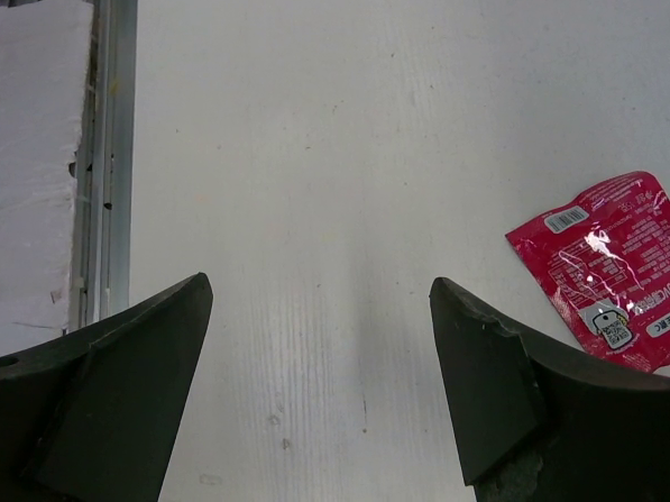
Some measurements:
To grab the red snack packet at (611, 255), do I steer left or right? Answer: Right
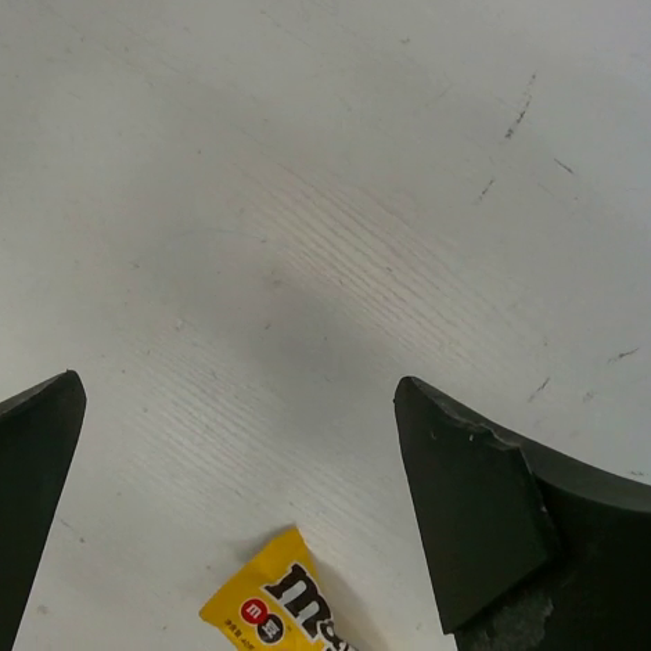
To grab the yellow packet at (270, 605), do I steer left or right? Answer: Right
